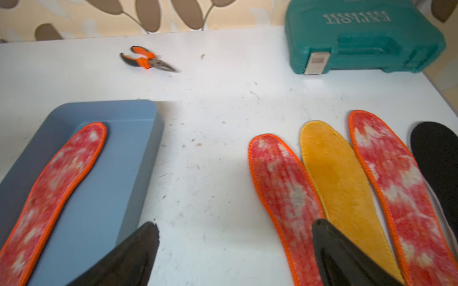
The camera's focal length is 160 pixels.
[request] Counting items across the picture from one side, which side, right or left, should you count from for the outer red insole at (395,169) to be counted after the red-speckled insole at (285,189)? Return JSON.
[reply] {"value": "left"}
[request] Which side of the red-speckled insole at (285,189) is the midpoint between the outer red insole at (395,169) and the red-speckled insole at (285,189), right or left? Return JSON.
[reply] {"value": "right"}
[request] Seen from the wrist camera, if the yellow insole at (330,160) were carried over to a box held by the gripper, which way would the yellow insole at (330,160) move, right or left? Return JSON.
[reply] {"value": "left"}
